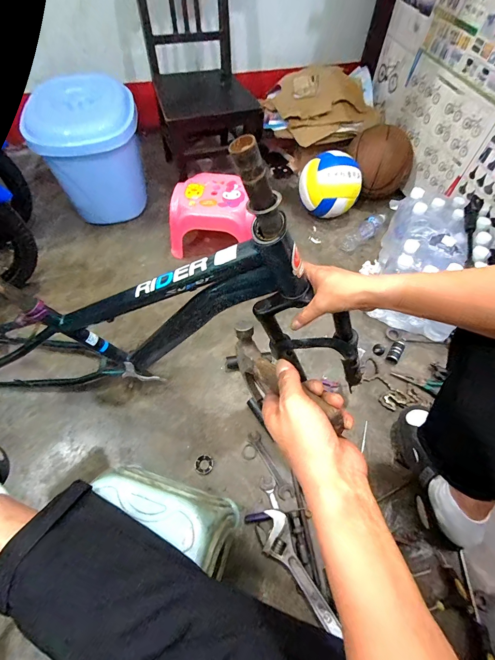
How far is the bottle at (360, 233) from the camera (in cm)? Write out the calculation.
Opposite edges: (343, 250), (385, 214)
Actual size: about 19.1 cm
Apparent size = sqrt((385 - 343)^2 + (250 - 214)^2) = 55 px
Focal length: about 320 px
Distance = focal length * actual size / apparent size = 320 * 19.1 / 55 = 111.1 cm
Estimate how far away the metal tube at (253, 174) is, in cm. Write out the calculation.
Opposite edges: (239, 136), (267, 212)
Actual size: about 8.7 cm
Apparent size = sqrt((267 - 239)^2 + (212 - 136)^2) = 81 px
Distance = focal length * actual size / apparent size = 320 * 8.7 / 81 = 34.4 cm
